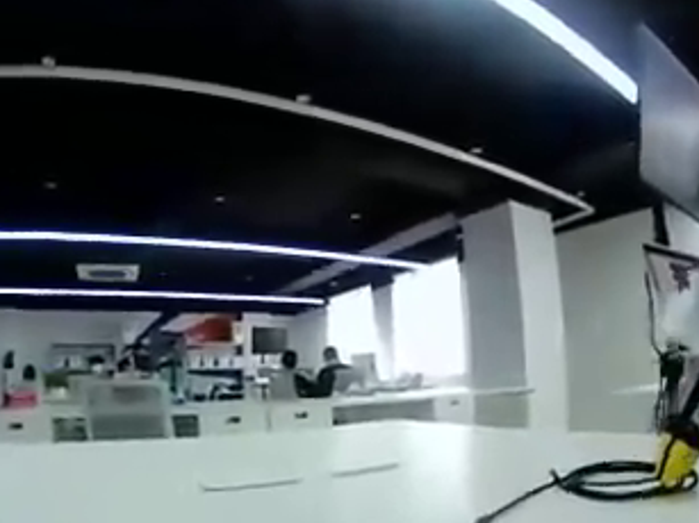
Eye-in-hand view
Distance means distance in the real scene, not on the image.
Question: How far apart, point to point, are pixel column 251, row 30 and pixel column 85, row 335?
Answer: around 4.93 m

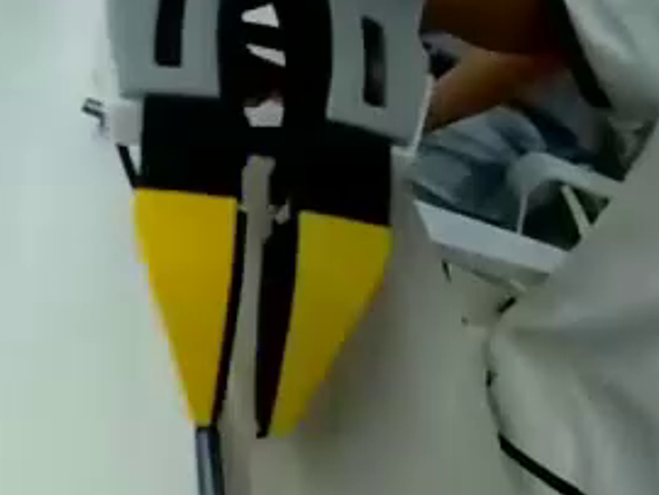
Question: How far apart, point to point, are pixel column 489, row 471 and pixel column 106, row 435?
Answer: around 0.12 m

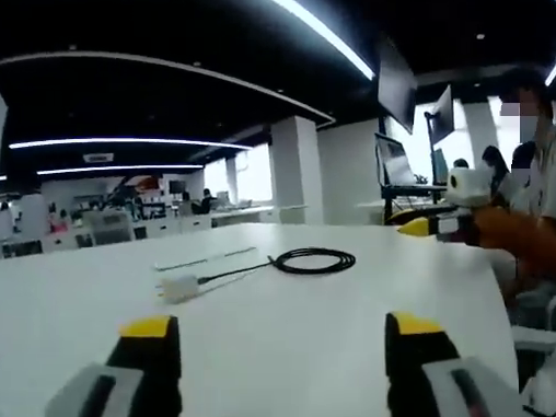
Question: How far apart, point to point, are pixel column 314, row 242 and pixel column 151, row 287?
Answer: around 0.45 m

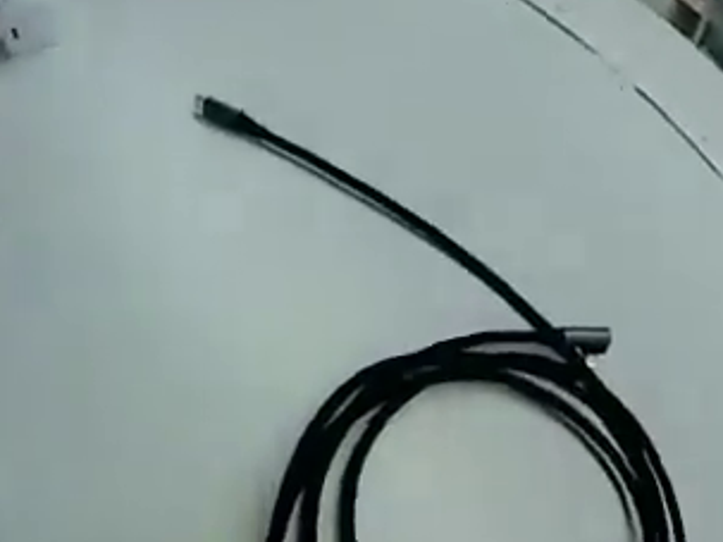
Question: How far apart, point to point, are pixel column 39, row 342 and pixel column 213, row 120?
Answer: around 0.13 m

